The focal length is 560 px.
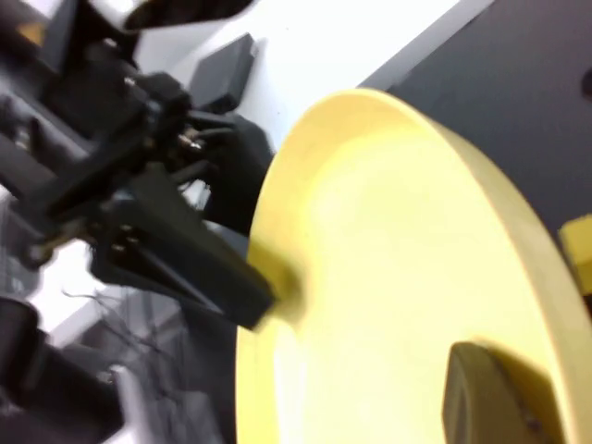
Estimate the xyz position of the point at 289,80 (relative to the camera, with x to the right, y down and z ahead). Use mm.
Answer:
(-8, -222, 809)

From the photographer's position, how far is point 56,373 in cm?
49.2

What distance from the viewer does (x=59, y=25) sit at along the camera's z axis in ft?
0.727

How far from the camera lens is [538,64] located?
1.787 ft

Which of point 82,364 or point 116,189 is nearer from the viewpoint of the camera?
point 116,189

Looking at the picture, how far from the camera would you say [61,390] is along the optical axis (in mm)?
490

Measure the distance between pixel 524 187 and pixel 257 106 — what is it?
446mm

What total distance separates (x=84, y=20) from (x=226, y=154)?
0.257 ft

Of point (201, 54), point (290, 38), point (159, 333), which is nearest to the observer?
point (159, 333)

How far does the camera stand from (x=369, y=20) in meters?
0.795

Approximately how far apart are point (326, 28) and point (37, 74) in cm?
69.5

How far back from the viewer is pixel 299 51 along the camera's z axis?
0.852 meters

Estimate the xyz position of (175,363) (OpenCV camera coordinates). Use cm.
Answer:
(-11.8, 12.9, 55.8)

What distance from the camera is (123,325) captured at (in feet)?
2.118

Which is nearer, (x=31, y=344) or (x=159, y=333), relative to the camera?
(x=31, y=344)

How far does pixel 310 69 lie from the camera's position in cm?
79.5

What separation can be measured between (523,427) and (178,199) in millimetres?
157

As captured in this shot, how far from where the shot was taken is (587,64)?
51.1 centimetres

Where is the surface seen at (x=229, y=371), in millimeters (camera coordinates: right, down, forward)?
(-59, 125, 512)

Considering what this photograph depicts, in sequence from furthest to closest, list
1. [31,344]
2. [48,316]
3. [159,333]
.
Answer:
[48,316] > [159,333] > [31,344]

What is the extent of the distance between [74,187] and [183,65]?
966 mm

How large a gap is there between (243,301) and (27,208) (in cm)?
8.7

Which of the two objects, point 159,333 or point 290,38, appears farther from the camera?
point 290,38
